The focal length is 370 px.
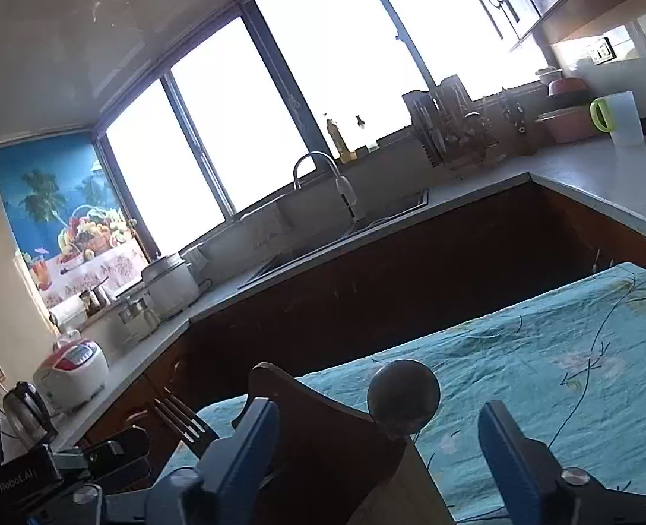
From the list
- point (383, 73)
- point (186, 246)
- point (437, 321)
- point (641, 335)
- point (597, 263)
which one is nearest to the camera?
point (641, 335)

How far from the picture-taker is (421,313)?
120.1cm

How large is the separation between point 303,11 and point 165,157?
1175 mm

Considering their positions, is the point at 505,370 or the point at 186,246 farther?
the point at 186,246

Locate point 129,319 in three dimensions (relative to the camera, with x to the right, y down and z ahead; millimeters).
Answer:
(-990, 256, 1658)

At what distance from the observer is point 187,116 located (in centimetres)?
198.3

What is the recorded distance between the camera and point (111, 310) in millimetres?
1677

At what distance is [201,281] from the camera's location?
1987 millimetres

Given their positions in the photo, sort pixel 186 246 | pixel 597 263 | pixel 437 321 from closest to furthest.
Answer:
pixel 597 263 → pixel 437 321 → pixel 186 246

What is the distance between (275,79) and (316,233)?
88.0 cm

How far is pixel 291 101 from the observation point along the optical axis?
70.80 inches

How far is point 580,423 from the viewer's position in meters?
0.22

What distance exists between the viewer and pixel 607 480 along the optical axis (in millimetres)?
160

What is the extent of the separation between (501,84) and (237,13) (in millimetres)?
1464

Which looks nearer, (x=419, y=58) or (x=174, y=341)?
(x=174, y=341)

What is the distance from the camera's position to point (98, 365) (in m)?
1.12

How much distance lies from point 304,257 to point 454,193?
57.2 centimetres

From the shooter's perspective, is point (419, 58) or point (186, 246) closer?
point (419, 58)

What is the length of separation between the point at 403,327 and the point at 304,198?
826 mm

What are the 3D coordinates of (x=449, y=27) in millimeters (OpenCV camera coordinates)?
(567, -1203, 1475)

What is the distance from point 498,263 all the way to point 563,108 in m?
0.74

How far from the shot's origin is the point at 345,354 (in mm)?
1328

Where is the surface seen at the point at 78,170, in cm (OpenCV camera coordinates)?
(-159.3, -63.5, 193.2)
